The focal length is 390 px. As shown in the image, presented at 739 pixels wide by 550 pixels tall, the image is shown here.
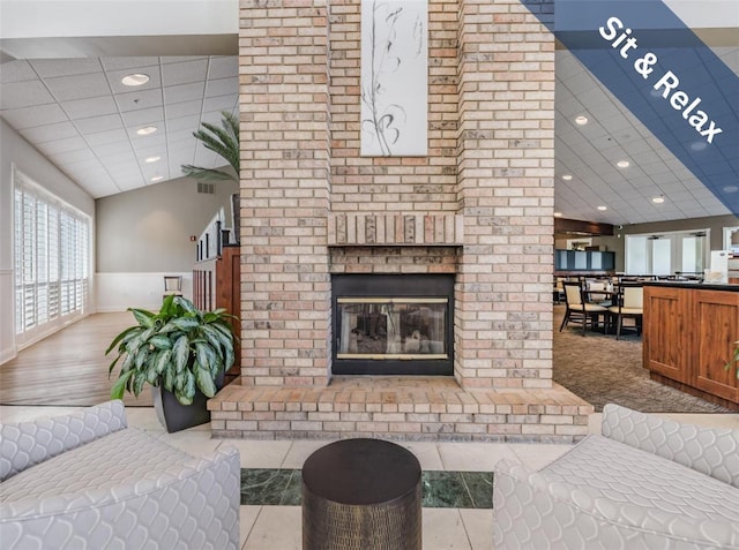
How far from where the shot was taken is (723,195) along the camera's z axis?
8102 mm

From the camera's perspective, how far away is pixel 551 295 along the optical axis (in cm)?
240

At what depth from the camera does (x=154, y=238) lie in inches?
362

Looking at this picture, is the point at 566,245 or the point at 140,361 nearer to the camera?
the point at 140,361

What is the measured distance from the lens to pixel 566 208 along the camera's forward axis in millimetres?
10805

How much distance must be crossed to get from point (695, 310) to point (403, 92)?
9.38 feet

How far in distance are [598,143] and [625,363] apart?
4506mm

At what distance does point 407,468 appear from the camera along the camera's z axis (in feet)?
4.04

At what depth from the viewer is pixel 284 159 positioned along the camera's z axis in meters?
2.51

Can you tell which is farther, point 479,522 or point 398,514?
point 479,522

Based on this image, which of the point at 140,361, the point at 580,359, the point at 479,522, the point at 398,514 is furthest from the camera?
the point at 580,359

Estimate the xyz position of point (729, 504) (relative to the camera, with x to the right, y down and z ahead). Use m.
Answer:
(0.98, 0.63, 1.06)

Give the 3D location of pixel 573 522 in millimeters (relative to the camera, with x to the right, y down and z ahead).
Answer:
(450, 548, 855)

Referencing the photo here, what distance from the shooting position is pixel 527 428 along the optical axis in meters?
2.27

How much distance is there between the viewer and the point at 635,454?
1.33 metres

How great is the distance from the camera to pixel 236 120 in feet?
12.1

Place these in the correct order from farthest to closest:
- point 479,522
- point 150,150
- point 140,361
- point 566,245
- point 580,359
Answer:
1. point 566,245
2. point 150,150
3. point 580,359
4. point 140,361
5. point 479,522

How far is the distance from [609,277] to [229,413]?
10.0m

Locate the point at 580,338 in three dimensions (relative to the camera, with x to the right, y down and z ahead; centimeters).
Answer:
(298, 90, 548)

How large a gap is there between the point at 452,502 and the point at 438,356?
1130 mm

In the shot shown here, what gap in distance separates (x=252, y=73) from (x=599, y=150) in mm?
6860

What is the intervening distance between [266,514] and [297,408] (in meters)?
0.70

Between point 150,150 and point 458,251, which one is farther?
point 150,150
